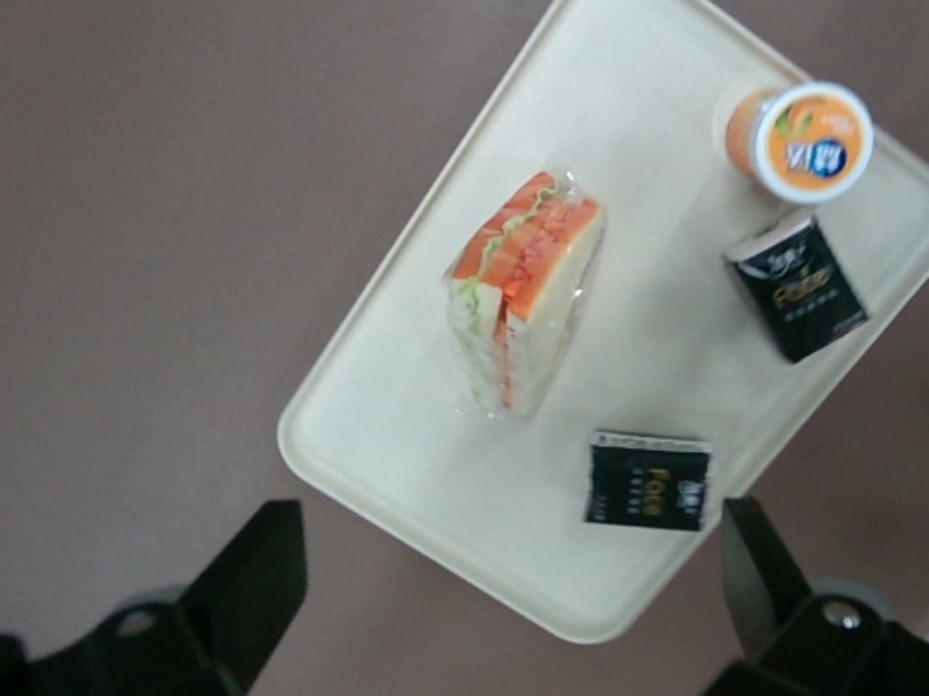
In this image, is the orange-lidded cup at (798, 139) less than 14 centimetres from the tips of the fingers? nope
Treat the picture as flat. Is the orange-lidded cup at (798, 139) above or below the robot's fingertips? above
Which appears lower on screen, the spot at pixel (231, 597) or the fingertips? the spot at pixel (231, 597)
